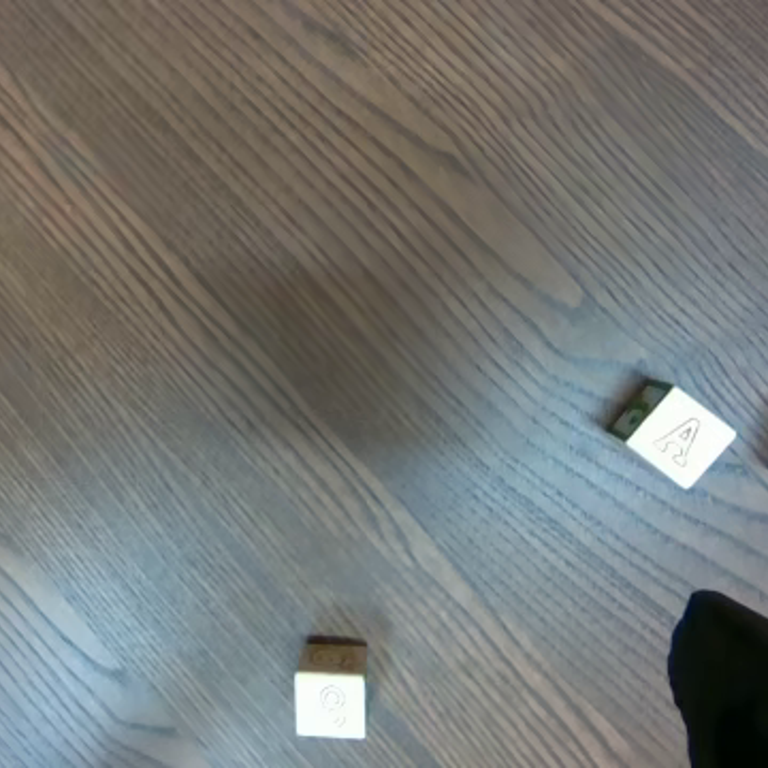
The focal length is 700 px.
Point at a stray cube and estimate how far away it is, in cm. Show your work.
Pixel: (329, 679)
Opposite edges: (295, 689), (363, 691)
Size in pixels = sqrt((363 - 295)^2 + (691 - 689)^2) = 68 px
True size ≈ 3.0 cm
Depth = focal length * true size / size in pixels = 700 * 3.0 / 68 = 30.9 cm
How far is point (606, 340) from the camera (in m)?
0.297
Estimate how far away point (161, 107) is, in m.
0.318
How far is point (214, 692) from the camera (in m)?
0.341
